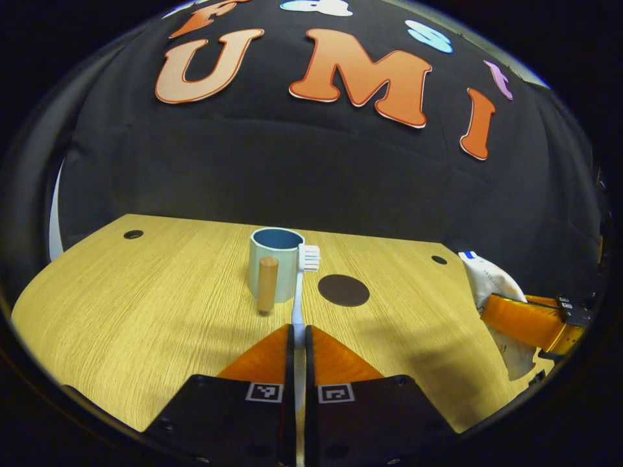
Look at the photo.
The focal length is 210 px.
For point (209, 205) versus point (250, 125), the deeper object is point (209, 205).
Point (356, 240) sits 59.1 cm from the camera.
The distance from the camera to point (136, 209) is 49.1 cm.
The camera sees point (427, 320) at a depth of 29.9 cm.
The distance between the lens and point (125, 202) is 46.7 cm.
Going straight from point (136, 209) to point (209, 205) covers 27.9 cm.
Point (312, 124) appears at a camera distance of 44.2 cm.
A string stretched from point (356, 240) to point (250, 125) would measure 45.6 cm.
